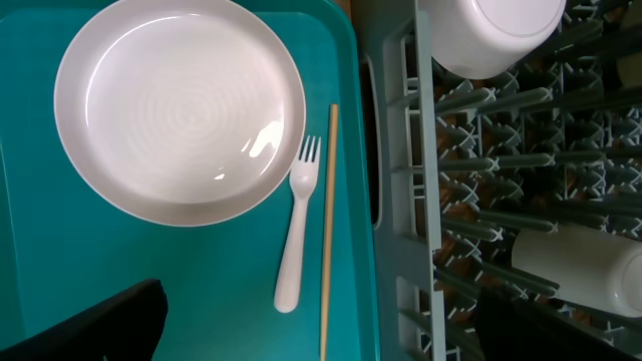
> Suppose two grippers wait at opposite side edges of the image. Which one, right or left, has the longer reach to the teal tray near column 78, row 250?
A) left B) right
B) right
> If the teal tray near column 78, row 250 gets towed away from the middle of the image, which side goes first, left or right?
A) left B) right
A) left
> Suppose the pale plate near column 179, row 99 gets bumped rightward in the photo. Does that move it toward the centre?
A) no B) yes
B) yes
